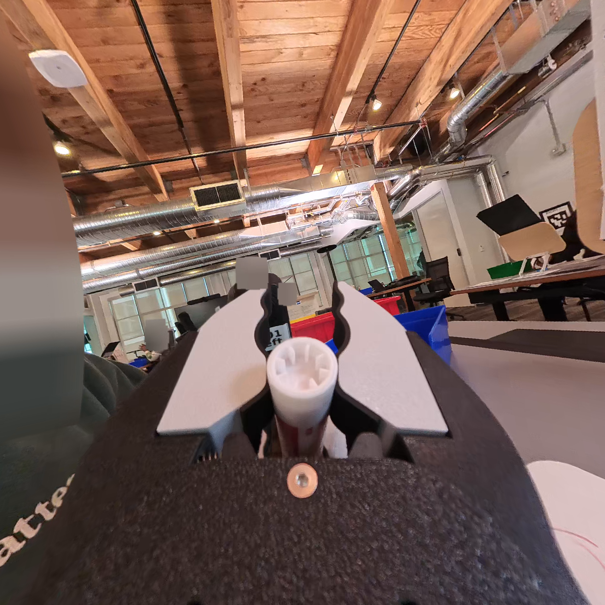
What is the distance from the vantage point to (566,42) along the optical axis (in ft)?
8.43

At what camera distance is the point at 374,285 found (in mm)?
3879

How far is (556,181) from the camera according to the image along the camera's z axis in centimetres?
374.0

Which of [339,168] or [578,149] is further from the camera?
[339,168]

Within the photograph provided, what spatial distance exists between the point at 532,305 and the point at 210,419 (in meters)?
4.97

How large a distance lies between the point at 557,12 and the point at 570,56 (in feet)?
2.50

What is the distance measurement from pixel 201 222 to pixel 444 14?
11.927 ft

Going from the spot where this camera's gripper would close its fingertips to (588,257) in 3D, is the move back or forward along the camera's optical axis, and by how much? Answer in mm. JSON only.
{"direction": "forward", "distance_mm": 1661}

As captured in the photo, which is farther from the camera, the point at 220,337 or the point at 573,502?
the point at 573,502

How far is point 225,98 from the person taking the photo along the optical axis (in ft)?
8.88

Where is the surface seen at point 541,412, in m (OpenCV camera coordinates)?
(0.268, 0.124, 0.285)

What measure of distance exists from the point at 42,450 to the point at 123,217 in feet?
13.32

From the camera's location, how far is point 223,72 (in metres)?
2.38

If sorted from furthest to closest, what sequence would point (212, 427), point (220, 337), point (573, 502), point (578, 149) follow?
point (578, 149)
point (573, 502)
point (220, 337)
point (212, 427)

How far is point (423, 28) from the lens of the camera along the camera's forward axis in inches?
106.98

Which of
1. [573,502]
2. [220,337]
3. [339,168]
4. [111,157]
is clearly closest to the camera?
[220,337]

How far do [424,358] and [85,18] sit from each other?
10.622ft

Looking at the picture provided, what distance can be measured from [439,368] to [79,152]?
4.28 meters

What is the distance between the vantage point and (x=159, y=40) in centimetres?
214.2

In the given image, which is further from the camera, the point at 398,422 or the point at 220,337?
the point at 220,337

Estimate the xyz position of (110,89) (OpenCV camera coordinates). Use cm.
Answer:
(-182.6, -202.7, 241.7)

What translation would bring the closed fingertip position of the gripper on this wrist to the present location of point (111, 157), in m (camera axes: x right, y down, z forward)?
(-2.356, -1.774, 2.980)

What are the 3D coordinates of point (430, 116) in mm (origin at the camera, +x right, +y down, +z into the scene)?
(2138, -3099, 4227)

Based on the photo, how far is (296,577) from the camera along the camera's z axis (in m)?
0.04

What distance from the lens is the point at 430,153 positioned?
4392 millimetres

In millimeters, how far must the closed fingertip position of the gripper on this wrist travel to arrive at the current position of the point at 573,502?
248

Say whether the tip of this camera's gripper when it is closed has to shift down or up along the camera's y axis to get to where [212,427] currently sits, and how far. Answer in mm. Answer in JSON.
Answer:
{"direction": "down", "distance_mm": 39}
